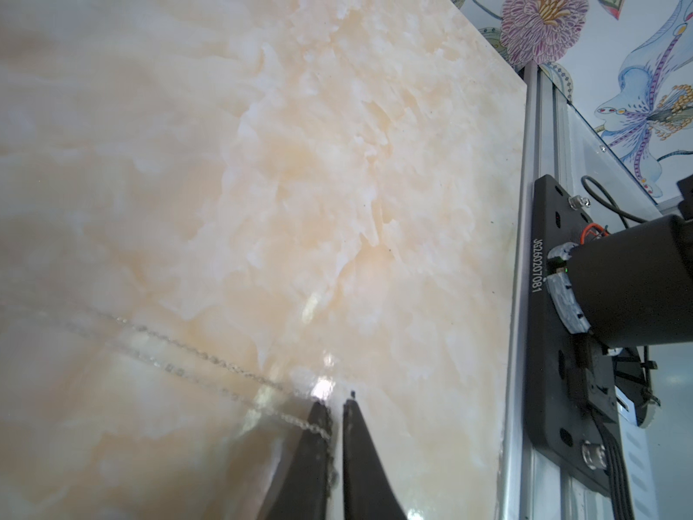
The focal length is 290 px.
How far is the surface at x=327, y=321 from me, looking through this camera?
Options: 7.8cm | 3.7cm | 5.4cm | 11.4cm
11.4cm
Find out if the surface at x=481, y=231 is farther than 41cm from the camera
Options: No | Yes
No
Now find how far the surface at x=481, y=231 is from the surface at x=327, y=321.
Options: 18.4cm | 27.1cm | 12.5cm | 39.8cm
12.5cm
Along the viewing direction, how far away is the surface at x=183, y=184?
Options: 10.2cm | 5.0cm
10.2cm
